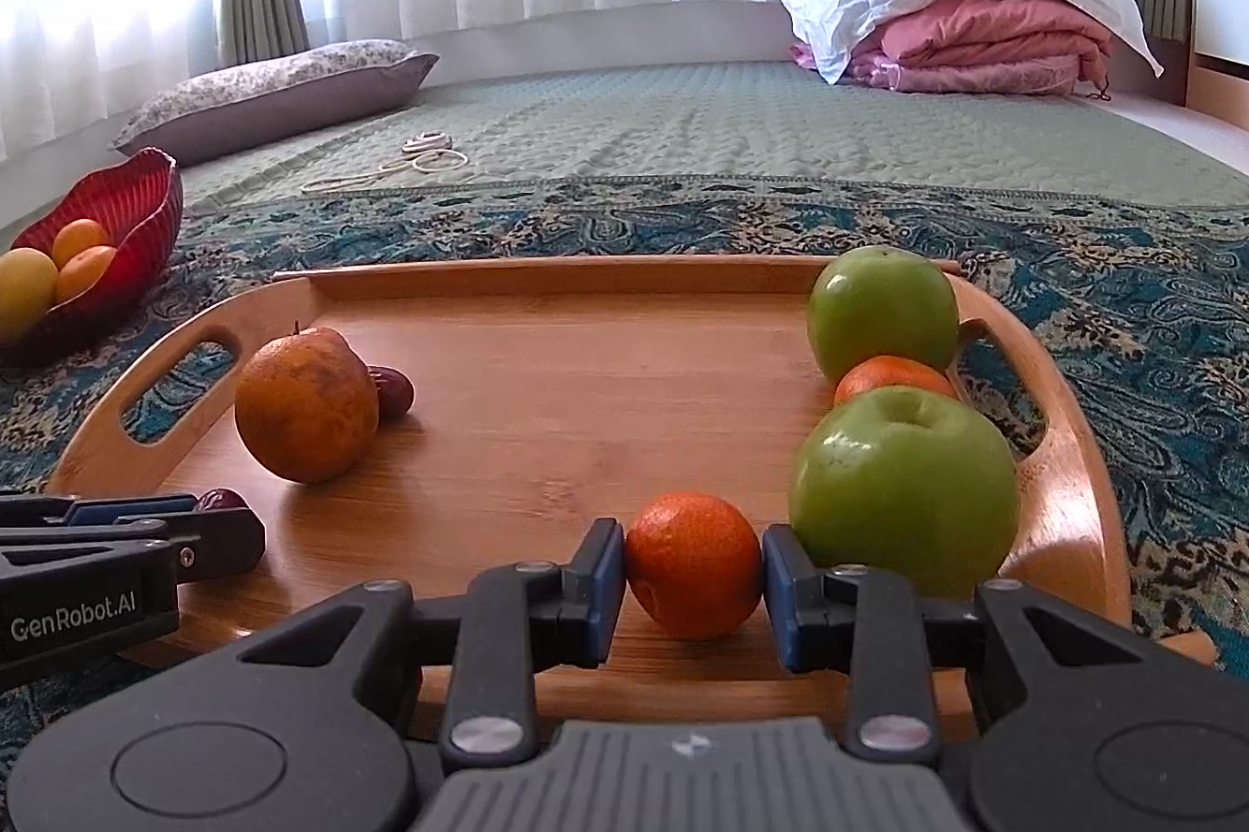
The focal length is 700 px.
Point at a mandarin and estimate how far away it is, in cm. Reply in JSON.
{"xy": [694, 566], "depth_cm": 13.3}
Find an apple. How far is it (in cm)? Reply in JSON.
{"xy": [904, 487], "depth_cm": 14.7}
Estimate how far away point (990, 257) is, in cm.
36.8
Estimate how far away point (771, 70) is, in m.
1.403
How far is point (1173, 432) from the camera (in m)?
0.235
